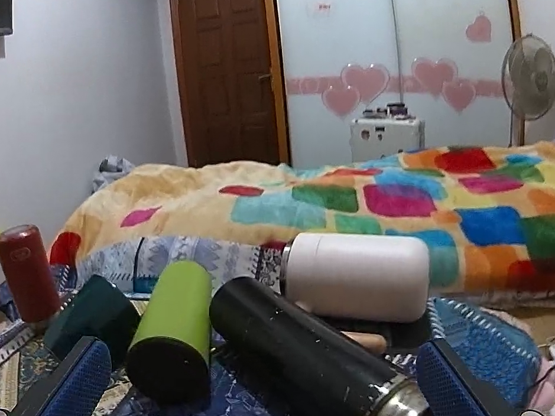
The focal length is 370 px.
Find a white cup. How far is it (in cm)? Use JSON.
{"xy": [358, 276], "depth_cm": 31.6}
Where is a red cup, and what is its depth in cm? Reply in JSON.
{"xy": [25, 273], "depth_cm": 34.9}
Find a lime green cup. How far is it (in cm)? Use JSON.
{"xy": [173, 338], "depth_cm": 25.0}
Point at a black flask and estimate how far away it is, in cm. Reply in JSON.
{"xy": [315, 370], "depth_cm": 21.6}
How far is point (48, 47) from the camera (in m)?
1.43
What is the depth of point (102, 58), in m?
1.89
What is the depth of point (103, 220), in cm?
81.6
